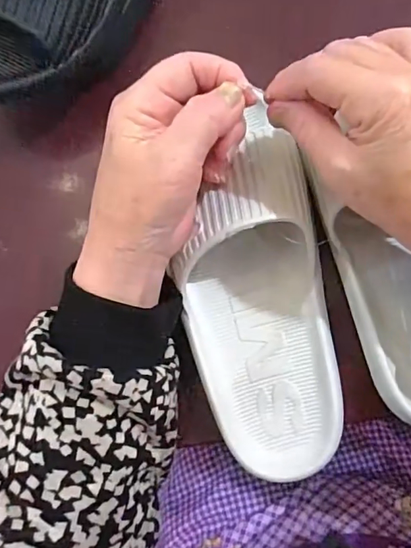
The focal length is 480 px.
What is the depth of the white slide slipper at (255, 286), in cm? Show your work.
Opposite edges: (257, 91), (324, 467)
Physical size parallel to the image plane ≈ 24.6 cm
Apparent size = √((324 − 257)² + (467 − 91)²) = 382 px
Distance from the camera = focal length × physical size ÷ apparent size = 480 × 24.6 ÷ 382 = 30.9 cm
